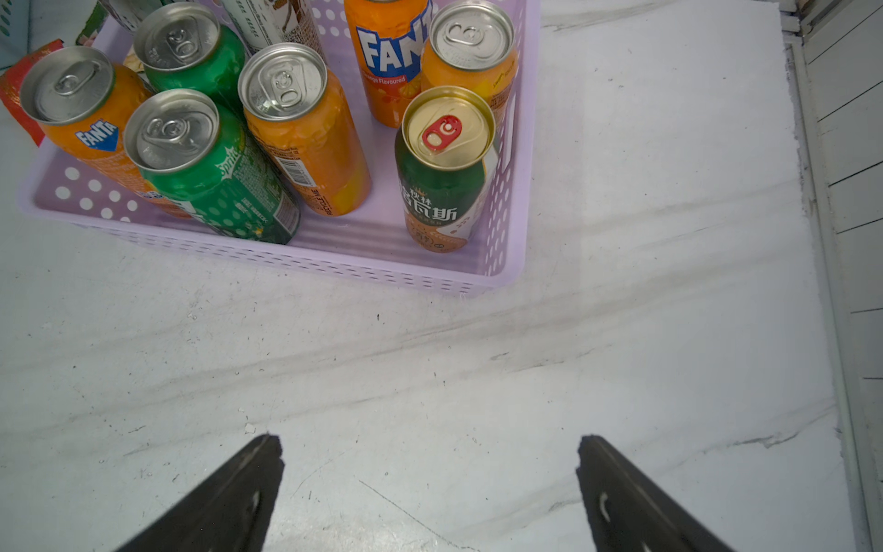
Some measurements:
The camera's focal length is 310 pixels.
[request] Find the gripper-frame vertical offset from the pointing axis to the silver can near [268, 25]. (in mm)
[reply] Up by 136 mm
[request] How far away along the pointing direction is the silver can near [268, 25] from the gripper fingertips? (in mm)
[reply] About 196 mm
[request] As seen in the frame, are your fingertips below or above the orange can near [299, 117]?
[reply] Below
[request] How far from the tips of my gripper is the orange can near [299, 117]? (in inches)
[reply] About 7.2 in
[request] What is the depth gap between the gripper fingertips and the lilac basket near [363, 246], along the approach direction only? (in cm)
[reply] About 20.2 cm
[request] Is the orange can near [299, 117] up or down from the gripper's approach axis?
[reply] Up
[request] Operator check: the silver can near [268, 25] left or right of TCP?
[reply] Left
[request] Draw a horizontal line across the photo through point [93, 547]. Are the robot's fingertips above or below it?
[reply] Above
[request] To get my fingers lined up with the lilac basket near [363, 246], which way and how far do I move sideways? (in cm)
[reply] Left by 6.4 cm
